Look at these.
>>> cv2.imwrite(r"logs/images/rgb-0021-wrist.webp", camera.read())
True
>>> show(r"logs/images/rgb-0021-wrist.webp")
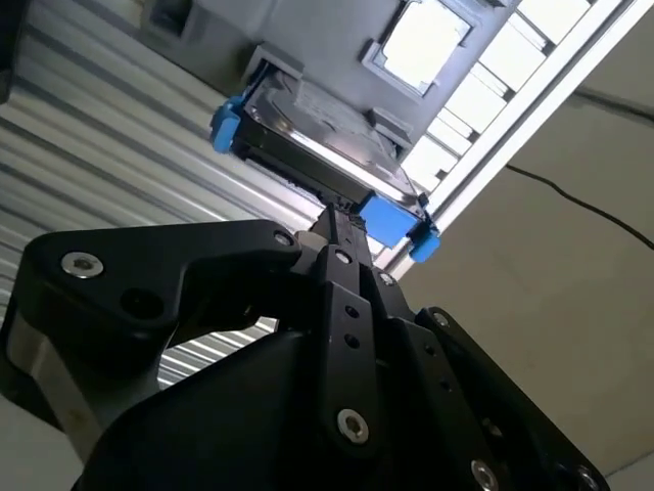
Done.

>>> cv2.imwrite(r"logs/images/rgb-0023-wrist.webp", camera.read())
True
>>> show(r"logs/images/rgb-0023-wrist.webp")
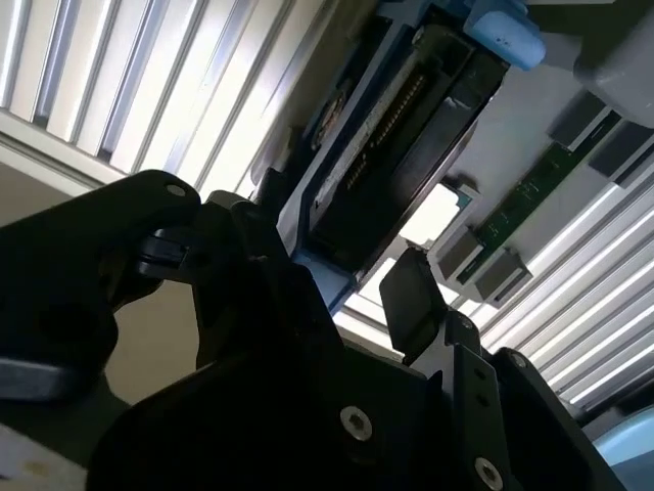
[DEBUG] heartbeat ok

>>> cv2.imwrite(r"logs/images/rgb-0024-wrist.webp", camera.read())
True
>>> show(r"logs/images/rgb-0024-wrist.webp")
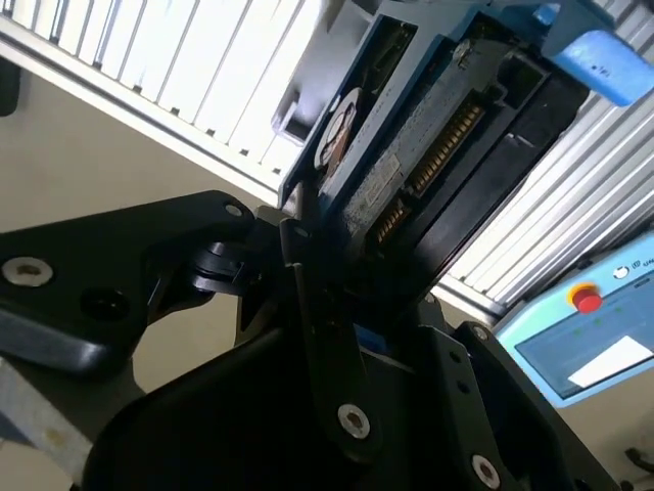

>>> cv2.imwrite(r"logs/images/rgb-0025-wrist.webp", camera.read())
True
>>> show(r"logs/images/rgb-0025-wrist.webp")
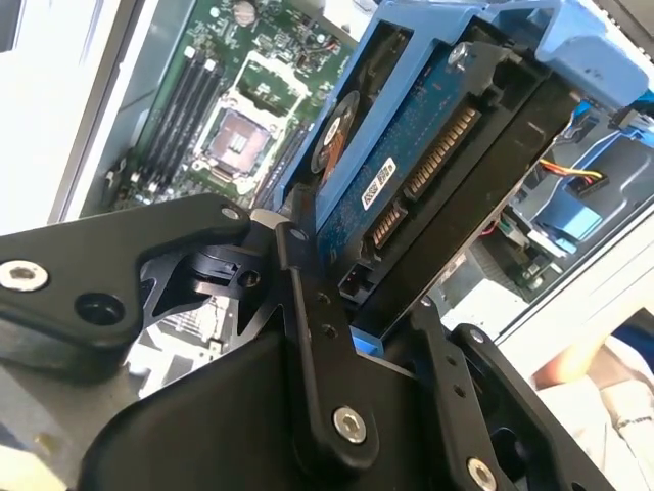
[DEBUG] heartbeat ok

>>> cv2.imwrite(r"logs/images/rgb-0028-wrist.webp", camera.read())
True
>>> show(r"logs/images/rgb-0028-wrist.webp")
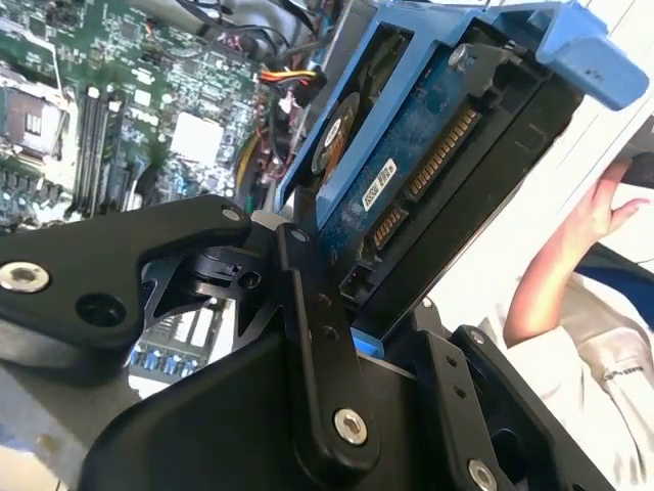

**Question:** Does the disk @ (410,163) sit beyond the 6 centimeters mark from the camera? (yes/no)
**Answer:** Yes

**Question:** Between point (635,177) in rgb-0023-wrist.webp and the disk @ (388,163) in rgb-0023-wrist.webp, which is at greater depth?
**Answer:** Point (635,177) in rgb-0023-wrist.webp

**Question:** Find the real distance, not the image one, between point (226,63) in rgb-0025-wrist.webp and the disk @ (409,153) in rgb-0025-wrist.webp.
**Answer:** 36.2 centimeters

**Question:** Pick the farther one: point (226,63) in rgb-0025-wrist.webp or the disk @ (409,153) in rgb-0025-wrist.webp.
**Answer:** Point (226,63) in rgb-0025-wrist.webp

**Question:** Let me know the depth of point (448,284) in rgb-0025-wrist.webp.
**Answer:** 41.2 centimeters

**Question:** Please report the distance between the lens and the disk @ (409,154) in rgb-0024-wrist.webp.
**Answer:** 11.0 centimeters

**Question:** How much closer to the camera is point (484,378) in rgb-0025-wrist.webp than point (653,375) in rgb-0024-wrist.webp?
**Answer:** 166.5 centimeters

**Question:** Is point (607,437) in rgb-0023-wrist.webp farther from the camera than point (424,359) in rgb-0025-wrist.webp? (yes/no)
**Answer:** Yes

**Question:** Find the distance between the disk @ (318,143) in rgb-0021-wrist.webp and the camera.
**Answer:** 18.0 centimeters

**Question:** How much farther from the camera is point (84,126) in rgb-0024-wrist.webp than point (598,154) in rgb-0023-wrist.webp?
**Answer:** 101.6 centimeters

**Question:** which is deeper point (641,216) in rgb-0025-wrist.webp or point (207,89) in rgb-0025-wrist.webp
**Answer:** Point (207,89) in rgb-0025-wrist.webp

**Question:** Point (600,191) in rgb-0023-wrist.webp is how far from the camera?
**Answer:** 26.4 centimeters

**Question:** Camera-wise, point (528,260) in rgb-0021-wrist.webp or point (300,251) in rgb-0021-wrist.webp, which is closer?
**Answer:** Point (300,251) in rgb-0021-wrist.webp

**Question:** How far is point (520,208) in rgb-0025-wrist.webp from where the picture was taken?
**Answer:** 36.9 centimeters

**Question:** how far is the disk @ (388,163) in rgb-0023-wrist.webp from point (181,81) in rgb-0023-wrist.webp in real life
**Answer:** 18.7 centimeters

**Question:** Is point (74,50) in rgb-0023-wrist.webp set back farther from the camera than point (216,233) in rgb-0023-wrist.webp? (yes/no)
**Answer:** Yes

